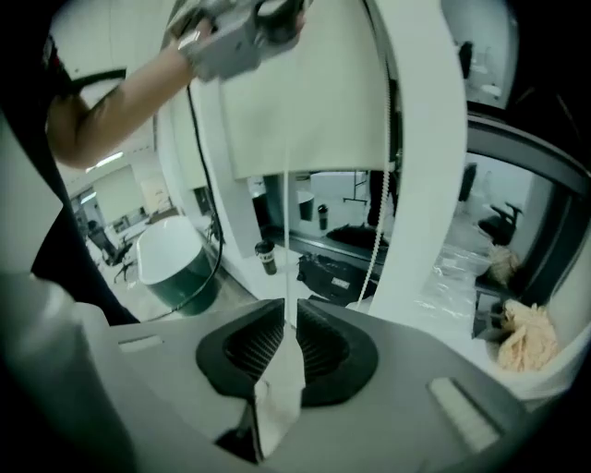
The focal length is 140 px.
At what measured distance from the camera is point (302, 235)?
0.941 meters

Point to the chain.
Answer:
[287,240]

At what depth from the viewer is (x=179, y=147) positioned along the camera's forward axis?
4.351ft

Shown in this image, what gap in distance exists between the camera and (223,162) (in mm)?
637

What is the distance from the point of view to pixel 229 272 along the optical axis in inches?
47.36

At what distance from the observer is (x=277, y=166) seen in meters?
0.485

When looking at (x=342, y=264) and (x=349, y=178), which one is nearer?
(x=342, y=264)

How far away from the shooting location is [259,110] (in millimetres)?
411

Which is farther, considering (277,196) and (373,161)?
(277,196)

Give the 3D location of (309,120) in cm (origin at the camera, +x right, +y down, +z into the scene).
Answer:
(4.4, -32.3, 33.8)

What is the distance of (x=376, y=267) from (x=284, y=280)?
43.9 centimetres

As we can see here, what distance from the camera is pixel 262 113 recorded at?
41.0 centimetres

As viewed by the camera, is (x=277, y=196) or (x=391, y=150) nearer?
(x=391, y=150)

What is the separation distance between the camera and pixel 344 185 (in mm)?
2834

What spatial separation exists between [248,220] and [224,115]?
1.979 ft

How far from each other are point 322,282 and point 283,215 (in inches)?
27.37

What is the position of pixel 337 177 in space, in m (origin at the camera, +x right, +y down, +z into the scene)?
(0.956, -1.205, 2.905)

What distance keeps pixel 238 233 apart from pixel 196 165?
1000 millimetres
